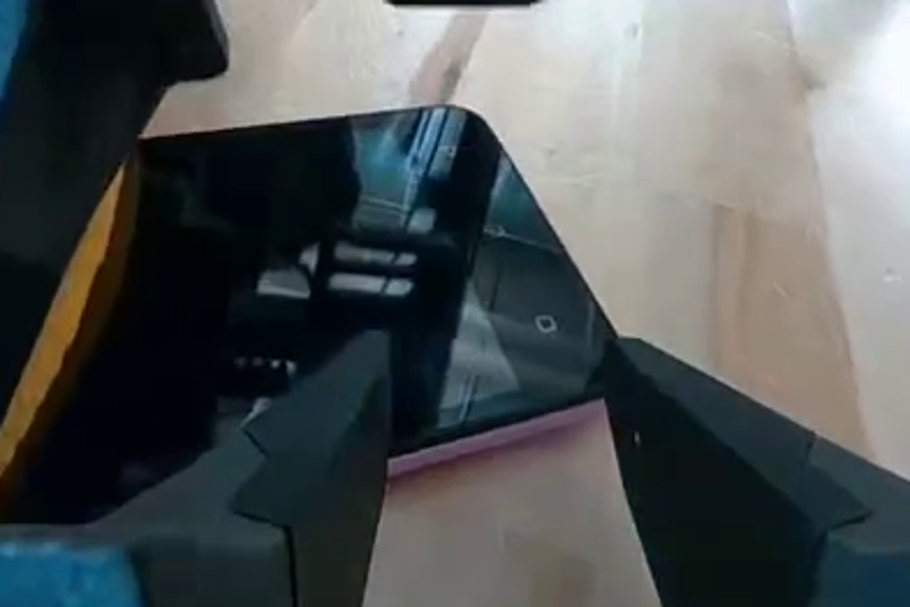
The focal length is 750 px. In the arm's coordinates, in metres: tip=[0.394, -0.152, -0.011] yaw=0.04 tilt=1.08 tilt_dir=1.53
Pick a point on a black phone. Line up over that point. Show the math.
Black phone: at (371, 293)
Spot straight below the gripper: (493, 373)
Gap right in the picture: about -0.019 m
Gap up in the picture: about 0.012 m
Picture right, in the arm's axes = (cos(yaw), sin(yaw)) = (cos(0.04), sin(0.04)) = (0.999, 0.040)
Picture up, in the arm's axes = (-sin(yaw), cos(yaw)) = (-0.040, 0.999)
Move = gap right * picture right + gap up * picture up = -0.019 * (0.999, 0.040) + 0.012 * (-0.040, 0.999) = (-0.019, 0.011) m
Target = tip + move = (0.394, -0.152) + (-0.019, 0.011) = (0.375, -0.141) m
Length of the move = sqrt((-0.019)^2 + 0.011^2) = 0.022 m
Lined up before the move (within 0.02 m)? 0.022 >= 0.02, so no
